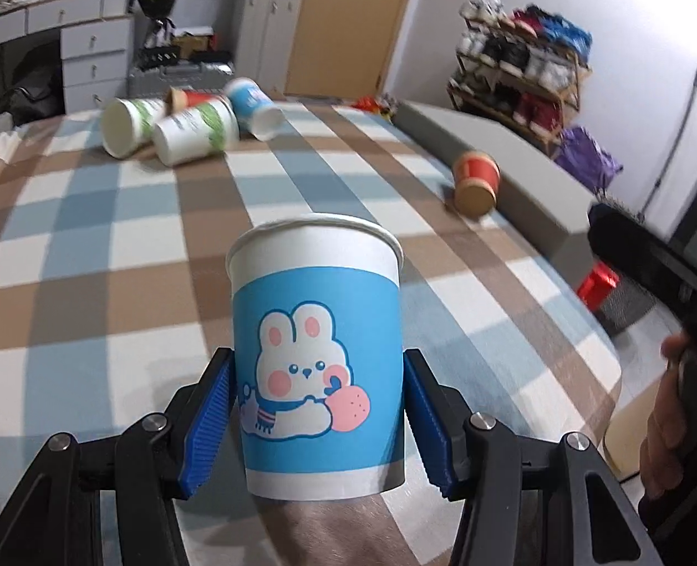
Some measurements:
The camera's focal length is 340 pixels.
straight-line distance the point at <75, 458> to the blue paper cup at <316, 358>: 69 mm.
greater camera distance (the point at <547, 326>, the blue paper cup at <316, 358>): The point at <547, 326>.
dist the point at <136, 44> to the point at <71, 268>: 1878 mm.
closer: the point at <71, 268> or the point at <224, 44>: The point at <71, 268>.
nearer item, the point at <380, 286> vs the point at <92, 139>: The point at <380, 286>.
